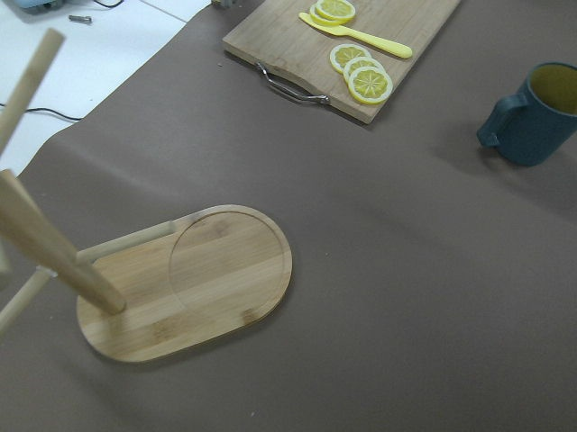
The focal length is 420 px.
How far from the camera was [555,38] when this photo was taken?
25.00 inches

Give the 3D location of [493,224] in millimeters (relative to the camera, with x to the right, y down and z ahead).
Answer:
(235, 7, 481)

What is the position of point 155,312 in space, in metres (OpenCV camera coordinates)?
(-0.131, 0.092, 0.410)

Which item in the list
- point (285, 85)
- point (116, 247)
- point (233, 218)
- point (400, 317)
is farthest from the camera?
point (285, 85)

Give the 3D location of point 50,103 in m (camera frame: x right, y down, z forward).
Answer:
(-0.380, -0.183, 0.666)

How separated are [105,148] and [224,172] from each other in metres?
0.15

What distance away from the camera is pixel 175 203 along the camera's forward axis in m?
0.48

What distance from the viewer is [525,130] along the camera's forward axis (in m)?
0.48

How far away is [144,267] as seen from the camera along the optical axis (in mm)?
431

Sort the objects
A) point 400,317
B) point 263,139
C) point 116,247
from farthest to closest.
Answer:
1. point 263,139
2. point 400,317
3. point 116,247

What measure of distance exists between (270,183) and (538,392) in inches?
13.64

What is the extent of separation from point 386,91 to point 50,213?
0.43 metres

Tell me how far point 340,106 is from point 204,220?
0.23 m

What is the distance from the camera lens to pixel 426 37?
0.60 m

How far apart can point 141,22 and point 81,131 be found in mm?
348

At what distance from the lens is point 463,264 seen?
1.497ft

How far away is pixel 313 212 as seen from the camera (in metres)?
0.48

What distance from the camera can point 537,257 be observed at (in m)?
0.46

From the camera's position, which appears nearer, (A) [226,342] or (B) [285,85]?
(A) [226,342]

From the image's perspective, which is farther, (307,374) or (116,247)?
(307,374)

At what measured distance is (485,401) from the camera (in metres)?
0.39

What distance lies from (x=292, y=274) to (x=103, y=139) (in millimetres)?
288

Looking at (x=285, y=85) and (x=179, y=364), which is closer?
(x=179, y=364)
